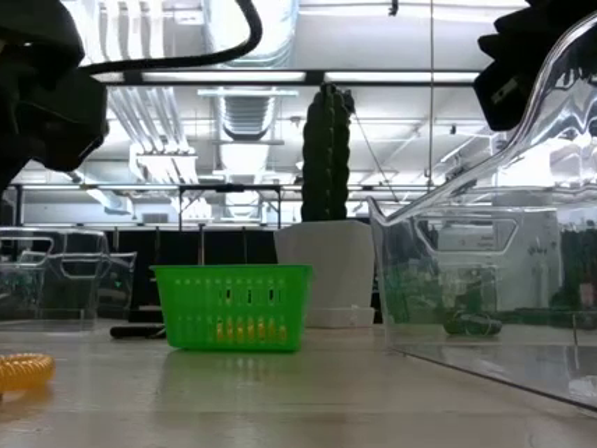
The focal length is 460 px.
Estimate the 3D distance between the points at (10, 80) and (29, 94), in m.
0.01
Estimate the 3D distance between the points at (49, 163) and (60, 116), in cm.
4.1
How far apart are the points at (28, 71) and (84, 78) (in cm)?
3.0
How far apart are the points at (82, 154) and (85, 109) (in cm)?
3.0
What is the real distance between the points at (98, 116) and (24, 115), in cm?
3.3
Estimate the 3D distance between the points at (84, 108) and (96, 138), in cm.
1.7
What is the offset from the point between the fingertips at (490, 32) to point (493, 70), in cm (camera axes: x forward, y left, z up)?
9.0, -5.3, 0.7
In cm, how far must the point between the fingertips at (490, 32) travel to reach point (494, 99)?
11.2
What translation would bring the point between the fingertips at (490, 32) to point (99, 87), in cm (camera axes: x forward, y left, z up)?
-11.2, 26.0, -8.1
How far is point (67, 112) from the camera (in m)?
0.21
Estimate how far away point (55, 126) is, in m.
0.22
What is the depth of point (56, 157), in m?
0.25
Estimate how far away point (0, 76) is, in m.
0.19
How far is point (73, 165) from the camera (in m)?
0.25
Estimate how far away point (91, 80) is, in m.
0.23
